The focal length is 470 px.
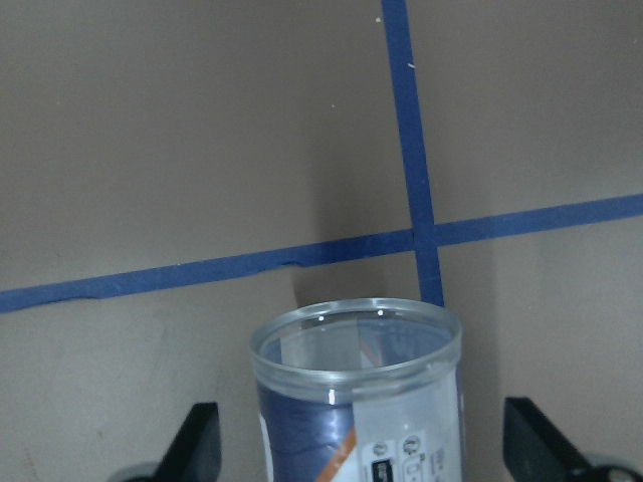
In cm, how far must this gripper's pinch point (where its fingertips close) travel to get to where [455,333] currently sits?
6.2

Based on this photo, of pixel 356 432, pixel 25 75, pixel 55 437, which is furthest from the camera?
pixel 55 437

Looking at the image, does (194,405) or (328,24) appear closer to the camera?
(328,24)

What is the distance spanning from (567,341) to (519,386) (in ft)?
0.096

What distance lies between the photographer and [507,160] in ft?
0.648

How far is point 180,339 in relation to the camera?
205 mm

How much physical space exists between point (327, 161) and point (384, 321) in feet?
0.240

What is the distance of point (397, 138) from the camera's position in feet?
0.639

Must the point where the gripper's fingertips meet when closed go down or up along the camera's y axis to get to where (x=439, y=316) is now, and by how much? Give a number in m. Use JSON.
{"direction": "up", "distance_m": 0.026}

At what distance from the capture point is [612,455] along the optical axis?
8.67 inches

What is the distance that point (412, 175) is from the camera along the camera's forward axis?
197 millimetres

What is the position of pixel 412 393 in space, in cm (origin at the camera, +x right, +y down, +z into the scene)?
(2.6, 4.4, 13.6)

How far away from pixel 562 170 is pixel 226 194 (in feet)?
0.469

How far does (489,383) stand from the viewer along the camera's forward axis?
213mm

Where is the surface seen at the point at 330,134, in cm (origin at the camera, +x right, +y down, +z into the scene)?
(0.3, -4.5, 19.4)

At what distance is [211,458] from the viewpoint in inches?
5.38

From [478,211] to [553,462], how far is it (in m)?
0.110

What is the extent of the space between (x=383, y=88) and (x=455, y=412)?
0.414 feet

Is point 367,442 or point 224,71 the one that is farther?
point 224,71

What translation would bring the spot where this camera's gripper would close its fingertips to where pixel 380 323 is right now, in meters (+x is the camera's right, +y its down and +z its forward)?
(0.013, -0.022, 0.042)

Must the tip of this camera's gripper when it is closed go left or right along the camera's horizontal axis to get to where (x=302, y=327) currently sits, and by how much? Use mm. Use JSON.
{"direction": "left", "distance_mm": 21}

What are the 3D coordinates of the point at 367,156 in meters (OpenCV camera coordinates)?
(0.019, -0.036, 0.195)

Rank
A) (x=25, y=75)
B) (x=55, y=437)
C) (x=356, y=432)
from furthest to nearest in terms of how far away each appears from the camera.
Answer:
(x=55, y=437) > (x=25, y=75) > (x=356, y=432)

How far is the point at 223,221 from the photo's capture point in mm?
198

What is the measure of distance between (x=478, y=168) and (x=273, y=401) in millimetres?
126

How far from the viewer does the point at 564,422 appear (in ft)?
0.711

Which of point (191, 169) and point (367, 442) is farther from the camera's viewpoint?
point (191, 169)
